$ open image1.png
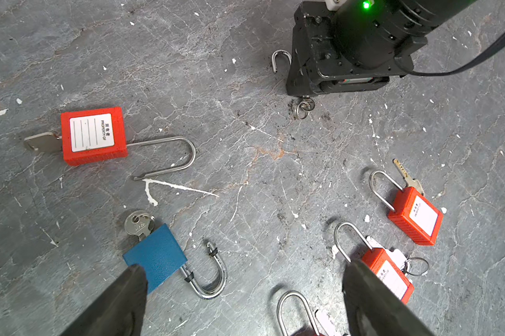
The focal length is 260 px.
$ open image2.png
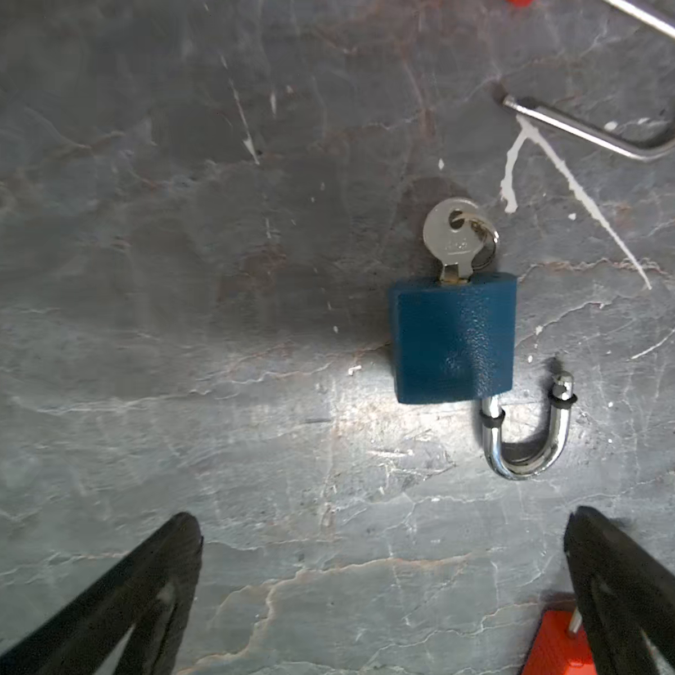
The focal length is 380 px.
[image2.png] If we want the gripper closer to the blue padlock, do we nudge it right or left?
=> right
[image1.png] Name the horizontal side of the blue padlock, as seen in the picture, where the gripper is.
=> right
